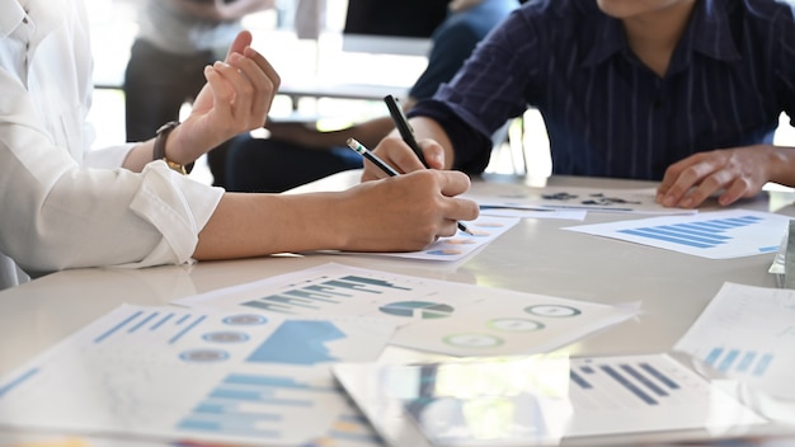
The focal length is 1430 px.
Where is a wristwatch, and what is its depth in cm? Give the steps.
Location: (161, 149)
Edges: (160, 127), (183, 174)
Apparent size = √((183 - 160)² + (174 - 127)²) = 52 px
Physical size ≈ 5.1 cm
Depth = focal length · physical size / apparent size = 1430 · 5.1 / 52 = 140.2 cm
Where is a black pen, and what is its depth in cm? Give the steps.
Location: (387, 169)
Edges: (348, 139), (473, 235)
Apparent size = √((473 - 348)² + (235 - 139)²) = 158 px
Physical size ≈ 13.2 cm
Depth = focal length · physical size / apparent size = 1430 · 13.2 / 158 = 119.5 cm
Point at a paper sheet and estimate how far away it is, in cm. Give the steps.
Location: (423, 310)
Edges: (175, 302), (633, 314)
Apparent size = √((633 - 175)² + (314 - 302)²) = 458 px
Physical size ≈ 31.7 cm
Depth = focal length · physical size / apparent size = 1430 · 31.7 / 458 = 99.0 cm
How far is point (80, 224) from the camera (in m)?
1.062
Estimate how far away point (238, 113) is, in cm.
130.2
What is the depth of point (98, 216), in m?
1.062
